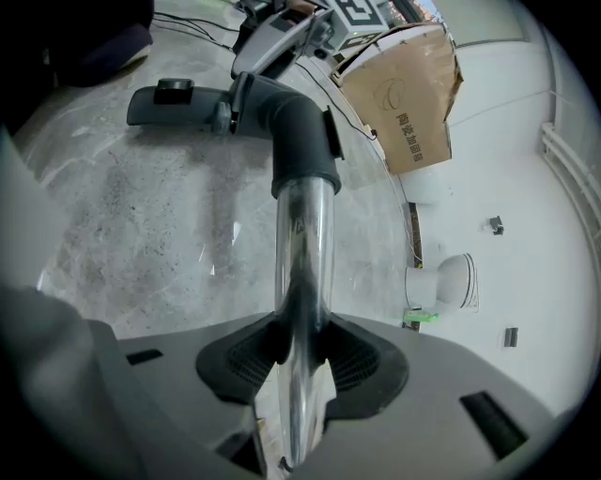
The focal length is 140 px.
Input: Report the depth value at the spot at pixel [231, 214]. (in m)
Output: 0.145 m
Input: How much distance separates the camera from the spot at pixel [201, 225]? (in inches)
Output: 4.8 in
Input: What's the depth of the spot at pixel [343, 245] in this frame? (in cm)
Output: 29.3 cm
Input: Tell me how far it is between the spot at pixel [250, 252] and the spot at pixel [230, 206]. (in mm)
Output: 56 mm
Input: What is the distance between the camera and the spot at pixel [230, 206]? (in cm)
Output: 14.5 cm
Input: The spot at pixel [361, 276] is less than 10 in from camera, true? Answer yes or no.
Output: No
